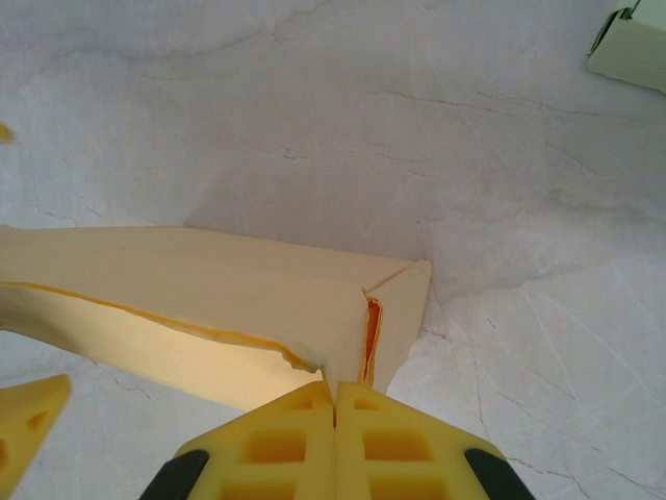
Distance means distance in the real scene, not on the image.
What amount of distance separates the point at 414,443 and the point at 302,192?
0.17 meters

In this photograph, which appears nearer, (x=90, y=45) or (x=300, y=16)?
(x=300, y=16)

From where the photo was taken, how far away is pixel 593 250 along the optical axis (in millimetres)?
179

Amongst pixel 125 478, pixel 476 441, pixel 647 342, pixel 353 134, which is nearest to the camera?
pixel 476 441

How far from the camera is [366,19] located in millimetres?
213

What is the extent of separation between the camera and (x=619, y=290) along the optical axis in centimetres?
17.6

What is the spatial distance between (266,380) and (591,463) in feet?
0.53

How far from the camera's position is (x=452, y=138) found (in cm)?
19.9

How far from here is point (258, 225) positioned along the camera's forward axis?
0.24 metres

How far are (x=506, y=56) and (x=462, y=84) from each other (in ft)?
0.07

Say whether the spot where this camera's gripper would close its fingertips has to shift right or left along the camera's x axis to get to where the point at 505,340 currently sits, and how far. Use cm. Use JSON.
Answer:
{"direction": "right", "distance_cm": 8.2}

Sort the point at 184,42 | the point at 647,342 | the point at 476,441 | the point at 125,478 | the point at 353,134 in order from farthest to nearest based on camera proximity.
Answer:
1. the point at 125,478
2. the point at 184,42
3. the point at 353,134
4. the point at 647,342
5. the point at 476,441

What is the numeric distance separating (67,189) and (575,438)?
1.123ft

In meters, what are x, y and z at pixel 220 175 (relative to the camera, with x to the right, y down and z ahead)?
(-0.065, -0.046, 0.245)

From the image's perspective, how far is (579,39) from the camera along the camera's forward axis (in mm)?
180

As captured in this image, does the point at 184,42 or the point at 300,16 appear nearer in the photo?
the point at 300,16

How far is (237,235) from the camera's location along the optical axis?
24.0 cm

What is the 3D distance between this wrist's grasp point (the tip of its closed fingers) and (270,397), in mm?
30

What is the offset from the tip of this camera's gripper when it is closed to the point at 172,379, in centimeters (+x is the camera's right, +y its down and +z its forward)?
(-5.1, 0.6, 3.6)

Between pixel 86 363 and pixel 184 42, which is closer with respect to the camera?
pixel 184 42

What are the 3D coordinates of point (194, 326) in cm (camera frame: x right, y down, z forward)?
(-3.1, 1.8, 9.6)

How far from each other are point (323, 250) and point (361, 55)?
10.4cm

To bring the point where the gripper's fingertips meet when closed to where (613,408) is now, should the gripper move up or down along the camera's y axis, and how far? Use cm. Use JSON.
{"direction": "down", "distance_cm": 3.4}

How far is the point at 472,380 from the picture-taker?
7.79 inches

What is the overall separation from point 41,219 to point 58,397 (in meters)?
0.21

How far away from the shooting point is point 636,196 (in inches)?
6.83

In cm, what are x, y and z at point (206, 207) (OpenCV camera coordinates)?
(-7.4, -2.7, 24.9)
